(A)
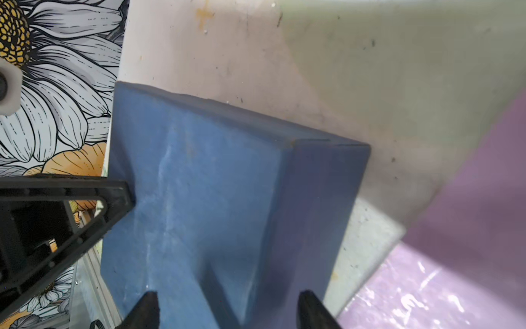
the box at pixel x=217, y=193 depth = 88mm
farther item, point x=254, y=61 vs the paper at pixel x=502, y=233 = point x=254, y=61
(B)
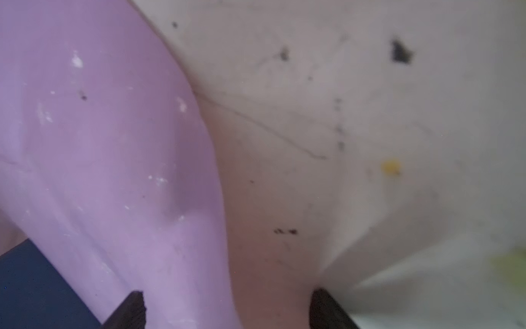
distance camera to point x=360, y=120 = 70mm
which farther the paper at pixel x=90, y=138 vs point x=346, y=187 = the paper at pixel x=90, y=138
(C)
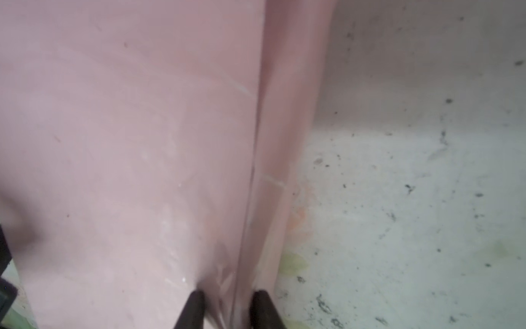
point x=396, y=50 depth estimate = 118mm
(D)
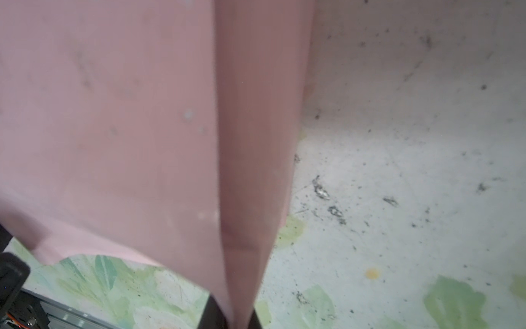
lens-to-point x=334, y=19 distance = 108mm
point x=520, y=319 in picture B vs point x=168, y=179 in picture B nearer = point x=520, y=319 in picture B
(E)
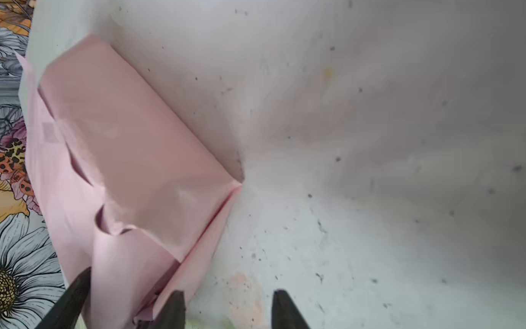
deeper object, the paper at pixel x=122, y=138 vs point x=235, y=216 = point x=235, y=216
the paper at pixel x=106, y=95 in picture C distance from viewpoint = 73mm
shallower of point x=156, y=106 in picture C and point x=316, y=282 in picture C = point x=156, y=106 in picture C
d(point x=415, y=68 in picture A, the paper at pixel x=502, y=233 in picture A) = 67mm
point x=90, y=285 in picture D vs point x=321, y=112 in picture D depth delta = 127mm
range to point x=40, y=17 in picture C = 67mm
